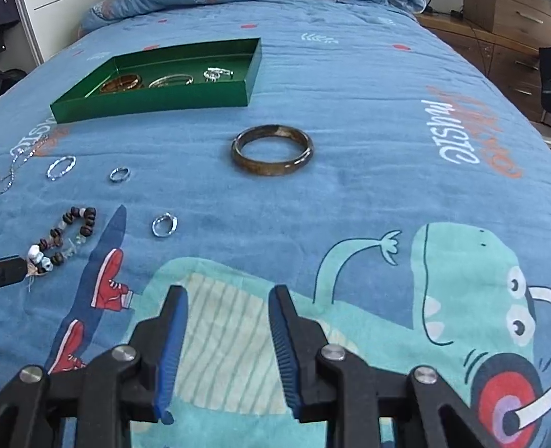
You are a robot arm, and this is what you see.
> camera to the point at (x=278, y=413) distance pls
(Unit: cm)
14.6 centimetres.
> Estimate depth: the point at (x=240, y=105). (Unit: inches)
14.0 inches.
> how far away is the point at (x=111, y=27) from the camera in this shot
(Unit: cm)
102.1 centimetres.
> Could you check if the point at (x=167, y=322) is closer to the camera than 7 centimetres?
Nope.
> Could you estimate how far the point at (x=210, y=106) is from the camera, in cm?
35.7 centimetres.
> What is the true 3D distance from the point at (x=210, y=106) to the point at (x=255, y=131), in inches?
3.6 inches.
